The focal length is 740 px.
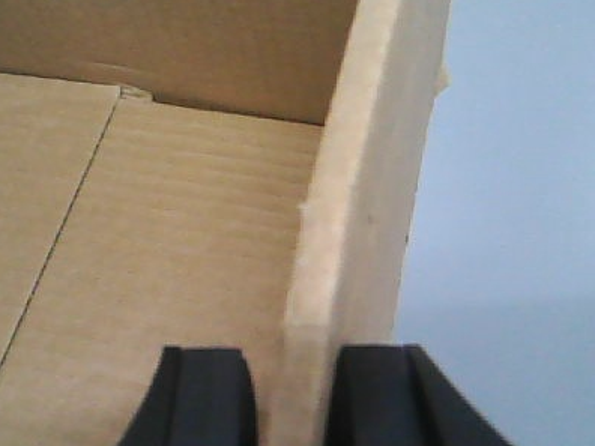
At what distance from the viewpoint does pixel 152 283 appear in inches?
12.35

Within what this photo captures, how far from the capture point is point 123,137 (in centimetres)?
35.1

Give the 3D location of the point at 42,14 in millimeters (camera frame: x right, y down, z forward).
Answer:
(-111, -91, 320)

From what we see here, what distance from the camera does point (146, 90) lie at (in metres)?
0.352

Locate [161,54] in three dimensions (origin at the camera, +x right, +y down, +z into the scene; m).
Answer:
(-0.060, -0.074, 0.323)

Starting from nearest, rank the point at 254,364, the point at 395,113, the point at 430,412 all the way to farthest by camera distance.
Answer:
the point at 430,412 → the point at 395,113 → the point at 254,364

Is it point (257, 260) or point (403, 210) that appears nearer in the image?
point (403, 210)

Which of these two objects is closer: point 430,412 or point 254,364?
point 430,412

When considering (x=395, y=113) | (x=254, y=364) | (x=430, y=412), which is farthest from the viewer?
(x=254, y=364)

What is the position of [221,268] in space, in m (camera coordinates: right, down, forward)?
(-0.032, 0.019, 0.312)

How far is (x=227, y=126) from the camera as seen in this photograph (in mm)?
345

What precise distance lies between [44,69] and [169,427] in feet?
1.022

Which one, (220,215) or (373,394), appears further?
(220,215)

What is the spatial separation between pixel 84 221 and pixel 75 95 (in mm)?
72

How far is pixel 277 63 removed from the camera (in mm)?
305

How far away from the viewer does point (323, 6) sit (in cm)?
26.6

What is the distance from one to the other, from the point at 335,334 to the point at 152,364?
0.202 meters

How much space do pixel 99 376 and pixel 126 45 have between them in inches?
5.58

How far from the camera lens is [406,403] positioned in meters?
0.095

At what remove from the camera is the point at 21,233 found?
1.096 feet

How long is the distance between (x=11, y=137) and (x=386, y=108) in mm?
277

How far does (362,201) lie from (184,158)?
0.748 ft

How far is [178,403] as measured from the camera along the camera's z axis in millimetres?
92
